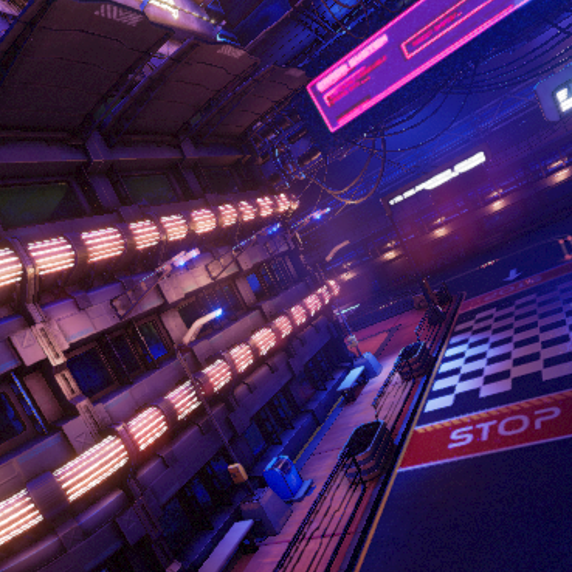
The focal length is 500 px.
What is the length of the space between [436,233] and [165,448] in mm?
41978

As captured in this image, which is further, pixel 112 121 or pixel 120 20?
pixel 112 121

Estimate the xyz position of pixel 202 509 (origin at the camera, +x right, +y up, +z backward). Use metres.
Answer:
(-2.35, -6.28, -12.91)

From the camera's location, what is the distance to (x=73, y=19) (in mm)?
10640

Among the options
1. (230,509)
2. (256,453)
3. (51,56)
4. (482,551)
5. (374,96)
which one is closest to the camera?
(482,551)

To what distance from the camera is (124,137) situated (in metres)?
16.5

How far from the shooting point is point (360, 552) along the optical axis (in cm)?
1063

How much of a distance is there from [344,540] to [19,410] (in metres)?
8.08

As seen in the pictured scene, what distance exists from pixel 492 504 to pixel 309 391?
11.8m

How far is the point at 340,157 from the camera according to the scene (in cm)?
3091

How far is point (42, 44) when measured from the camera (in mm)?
10813

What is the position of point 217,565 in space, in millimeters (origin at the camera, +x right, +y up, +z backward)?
(-1624, -6685, -10833)

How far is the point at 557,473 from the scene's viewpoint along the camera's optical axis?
34.9 feet

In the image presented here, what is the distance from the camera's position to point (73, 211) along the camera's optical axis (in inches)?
572

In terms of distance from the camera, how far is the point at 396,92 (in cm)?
2707

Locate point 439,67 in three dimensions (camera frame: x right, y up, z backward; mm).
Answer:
(6990, 9885, -26213)

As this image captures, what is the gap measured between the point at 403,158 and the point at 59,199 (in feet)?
132

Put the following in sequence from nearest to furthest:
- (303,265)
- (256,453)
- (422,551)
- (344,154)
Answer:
(422,551) < (256,453) < (303,265) < (344,154)

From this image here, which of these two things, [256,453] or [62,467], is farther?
[256,453]

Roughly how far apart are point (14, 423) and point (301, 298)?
47.5 ft

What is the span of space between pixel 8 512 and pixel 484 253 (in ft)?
140

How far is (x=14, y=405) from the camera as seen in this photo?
33.7ft

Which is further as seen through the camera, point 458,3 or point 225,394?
point 458,3
